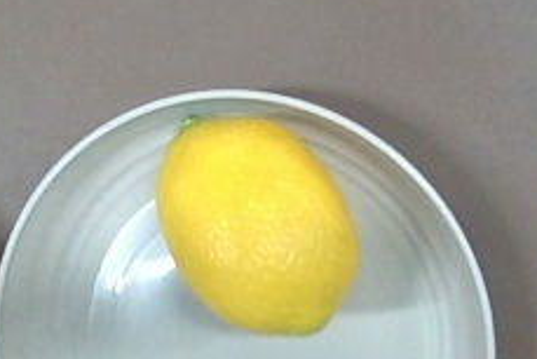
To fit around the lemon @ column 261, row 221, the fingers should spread 6.9 cm.
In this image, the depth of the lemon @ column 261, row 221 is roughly 30.2 cm.
